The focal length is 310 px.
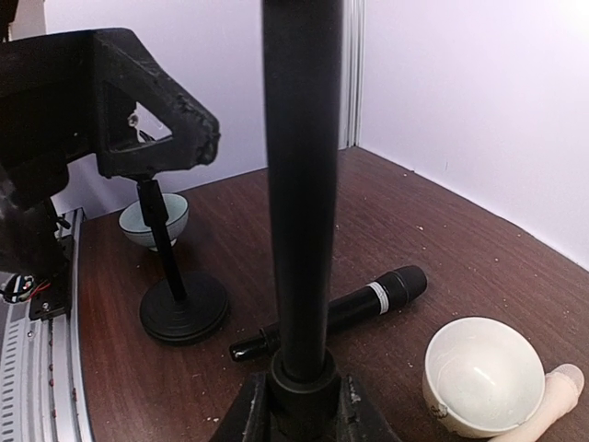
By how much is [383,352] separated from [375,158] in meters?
0.546

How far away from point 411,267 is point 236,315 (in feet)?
0.709

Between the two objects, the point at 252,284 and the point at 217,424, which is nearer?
the point at 217,424

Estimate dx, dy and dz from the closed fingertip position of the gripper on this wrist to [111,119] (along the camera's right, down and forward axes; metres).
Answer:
(-0.079, -0.095, 0.016)

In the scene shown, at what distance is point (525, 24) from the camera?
37.9cm

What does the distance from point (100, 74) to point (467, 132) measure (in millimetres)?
646

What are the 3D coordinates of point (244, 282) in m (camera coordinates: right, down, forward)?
(-0.071, 0.082, 0.396)

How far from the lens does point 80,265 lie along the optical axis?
0.411 meters

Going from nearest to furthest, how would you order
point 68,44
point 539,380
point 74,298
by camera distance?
point 68,44 → point 539,380 → point 74,298

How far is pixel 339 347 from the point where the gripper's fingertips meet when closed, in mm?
236

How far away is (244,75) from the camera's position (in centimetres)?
63.8

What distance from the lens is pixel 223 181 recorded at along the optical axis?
0.649 m

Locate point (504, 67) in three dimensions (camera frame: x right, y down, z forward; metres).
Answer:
(0.384, -0.282, 0.448)

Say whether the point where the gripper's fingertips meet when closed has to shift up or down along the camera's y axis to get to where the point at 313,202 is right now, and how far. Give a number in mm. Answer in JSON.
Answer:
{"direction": "up", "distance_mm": 57}

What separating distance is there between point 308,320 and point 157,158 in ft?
0.254

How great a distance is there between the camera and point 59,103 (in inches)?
3.76

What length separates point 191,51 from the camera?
0.552m

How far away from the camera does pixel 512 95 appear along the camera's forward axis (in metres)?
0.455

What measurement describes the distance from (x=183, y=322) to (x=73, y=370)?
0.151m

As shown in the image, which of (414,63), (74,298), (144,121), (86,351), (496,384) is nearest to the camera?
(496,384)

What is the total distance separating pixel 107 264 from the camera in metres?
0.417

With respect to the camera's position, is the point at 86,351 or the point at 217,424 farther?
the point at 86,351

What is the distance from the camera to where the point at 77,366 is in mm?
264

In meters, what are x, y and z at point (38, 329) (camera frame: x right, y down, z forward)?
(-0.344, 0.145, 0.293)

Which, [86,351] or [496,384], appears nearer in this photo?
[496,384]

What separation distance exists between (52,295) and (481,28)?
33.68 inches

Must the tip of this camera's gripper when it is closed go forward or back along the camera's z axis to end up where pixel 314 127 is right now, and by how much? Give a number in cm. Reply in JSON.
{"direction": "back", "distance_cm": 5.2}
